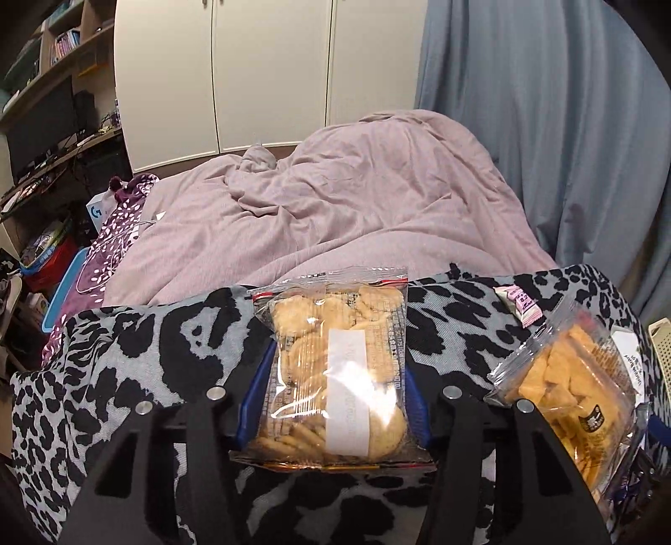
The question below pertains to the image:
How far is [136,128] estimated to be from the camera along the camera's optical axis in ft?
2.33

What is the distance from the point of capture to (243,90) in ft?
2.48

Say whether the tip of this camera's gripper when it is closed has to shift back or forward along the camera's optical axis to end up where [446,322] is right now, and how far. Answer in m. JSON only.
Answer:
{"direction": "forward", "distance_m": 0.042}

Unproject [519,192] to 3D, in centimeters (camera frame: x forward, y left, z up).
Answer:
(65.5, -61.0, 27.7)

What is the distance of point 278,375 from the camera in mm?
97

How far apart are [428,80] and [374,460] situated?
1.21m

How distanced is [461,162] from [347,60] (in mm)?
591

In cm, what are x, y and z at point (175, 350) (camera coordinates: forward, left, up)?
(14.3, 10.6, -4.9)

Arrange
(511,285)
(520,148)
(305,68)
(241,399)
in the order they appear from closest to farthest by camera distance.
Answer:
(241,399), (511,285), (520,148), (305,68)

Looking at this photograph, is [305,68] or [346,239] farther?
[305,68]

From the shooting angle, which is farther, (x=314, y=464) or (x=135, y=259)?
(x=135, y=259)

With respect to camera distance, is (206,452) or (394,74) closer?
(206,452)

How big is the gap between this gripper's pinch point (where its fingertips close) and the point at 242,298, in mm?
85

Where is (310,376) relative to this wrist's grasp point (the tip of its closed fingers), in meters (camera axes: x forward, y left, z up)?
(-0.036, 0.009, -0.004)

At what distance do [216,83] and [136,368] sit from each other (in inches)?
40.71

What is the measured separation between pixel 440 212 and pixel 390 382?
518 millimetres

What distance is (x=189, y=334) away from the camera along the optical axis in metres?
0.15

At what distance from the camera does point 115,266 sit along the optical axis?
0.55 meters

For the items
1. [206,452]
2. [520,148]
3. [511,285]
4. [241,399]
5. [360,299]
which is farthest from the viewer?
[520,148]

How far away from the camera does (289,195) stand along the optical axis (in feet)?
1.84

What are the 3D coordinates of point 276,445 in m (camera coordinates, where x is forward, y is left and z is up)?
(0.077, 0.021, -0.061)

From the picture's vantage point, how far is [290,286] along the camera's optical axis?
130 mm

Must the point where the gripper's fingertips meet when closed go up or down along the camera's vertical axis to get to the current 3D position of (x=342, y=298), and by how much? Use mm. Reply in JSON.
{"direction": "up", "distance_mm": 24}

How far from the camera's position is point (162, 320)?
6.18 inches

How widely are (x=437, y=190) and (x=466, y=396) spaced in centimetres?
60.0

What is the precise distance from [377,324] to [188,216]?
0.56 metres

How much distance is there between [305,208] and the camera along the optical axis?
1.731 ft
